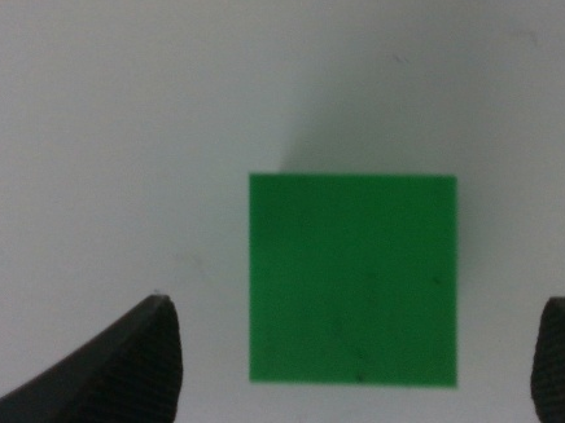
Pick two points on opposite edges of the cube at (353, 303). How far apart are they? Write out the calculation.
Physical span: about 4.7 cm
Edge pixels: (353, 173), (353, 383)
Span in pixels = 383 - 173 = 210 px
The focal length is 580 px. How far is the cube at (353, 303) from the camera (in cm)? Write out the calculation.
Depth = focal length * physical span / span in pixels = 580 * 4.7 / 210 = 13.0 cm
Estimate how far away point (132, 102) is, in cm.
18.3
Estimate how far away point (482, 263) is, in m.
0.180
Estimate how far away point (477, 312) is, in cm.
18.0
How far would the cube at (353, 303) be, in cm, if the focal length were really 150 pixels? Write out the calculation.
Depth = focal length * physical span / span in pixels = 150 * 4.7 / 210 = 3.4 cm
